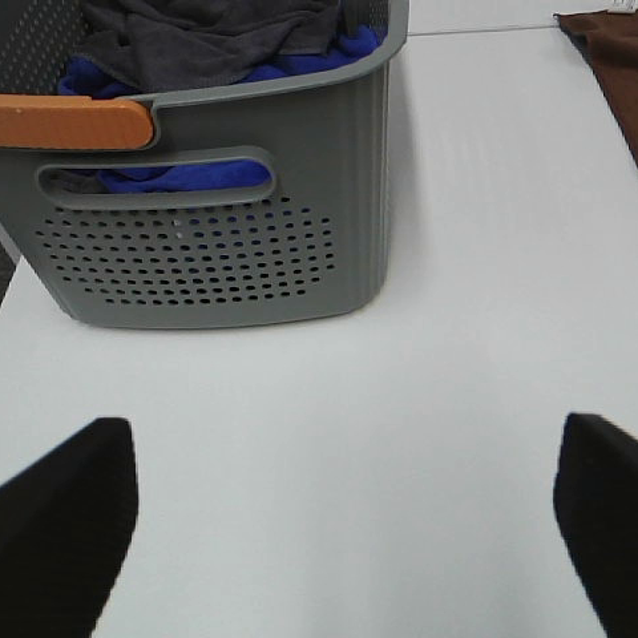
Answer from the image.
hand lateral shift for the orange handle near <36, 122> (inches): left by 5.5
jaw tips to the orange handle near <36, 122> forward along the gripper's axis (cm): 21.1
